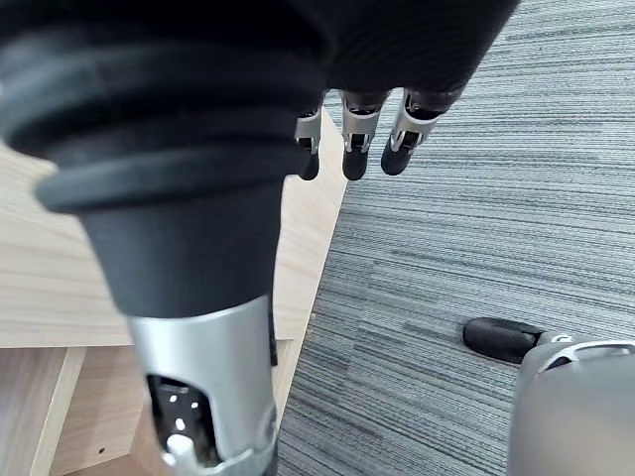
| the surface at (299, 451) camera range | 62.6 cm |
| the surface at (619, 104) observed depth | 50.6 cm |
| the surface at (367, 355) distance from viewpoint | 61.0 cm |
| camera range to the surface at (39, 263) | 22.5 cm |
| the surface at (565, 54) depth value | 56.5 cm |
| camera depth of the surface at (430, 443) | 52.5 cm |
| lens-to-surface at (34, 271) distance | 22.3 cm |
